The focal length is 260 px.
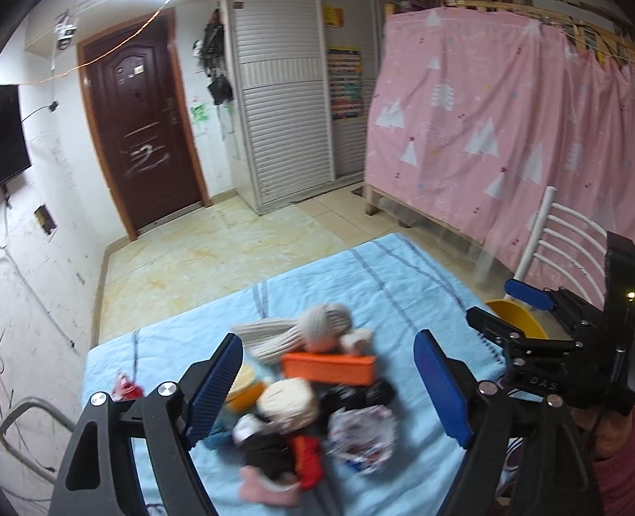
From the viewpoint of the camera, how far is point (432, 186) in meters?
1.361

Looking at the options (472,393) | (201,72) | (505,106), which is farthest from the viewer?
(201,72)

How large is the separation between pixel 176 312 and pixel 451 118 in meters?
1.881

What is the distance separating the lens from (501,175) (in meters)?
0.993

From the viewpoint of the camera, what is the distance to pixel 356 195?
222.0 centimetres

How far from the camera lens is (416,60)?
3.699ft

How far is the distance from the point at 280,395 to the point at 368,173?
1.719 metres

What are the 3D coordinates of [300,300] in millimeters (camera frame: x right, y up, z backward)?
(-23, -58, -350)

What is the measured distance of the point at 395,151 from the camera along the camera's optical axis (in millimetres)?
1482

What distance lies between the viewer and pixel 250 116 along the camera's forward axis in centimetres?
161.2

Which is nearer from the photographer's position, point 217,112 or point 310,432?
point 310,432

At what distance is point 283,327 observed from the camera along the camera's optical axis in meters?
0.284

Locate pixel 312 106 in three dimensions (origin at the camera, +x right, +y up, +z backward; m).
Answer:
(-0.048, 1.191, -1.813)

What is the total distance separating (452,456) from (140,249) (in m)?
2.433

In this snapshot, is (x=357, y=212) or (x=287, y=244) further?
(x=357, y=212)

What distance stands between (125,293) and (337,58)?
2.436 m

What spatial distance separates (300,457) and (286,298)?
0.218 meters

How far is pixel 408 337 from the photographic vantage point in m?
0.290

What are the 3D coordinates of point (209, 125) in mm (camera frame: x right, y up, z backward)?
(-960, 1180, -1975)

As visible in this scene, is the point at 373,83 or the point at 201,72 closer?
the point at 201,72

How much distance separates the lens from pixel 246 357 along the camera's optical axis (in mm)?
287

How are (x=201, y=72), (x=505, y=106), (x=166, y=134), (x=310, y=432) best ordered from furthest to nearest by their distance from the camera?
(x=166, y=134)
(x=201, y=72)
(x=505, y=106)
(x=310, y=432)

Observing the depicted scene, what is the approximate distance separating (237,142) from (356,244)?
119.4cm
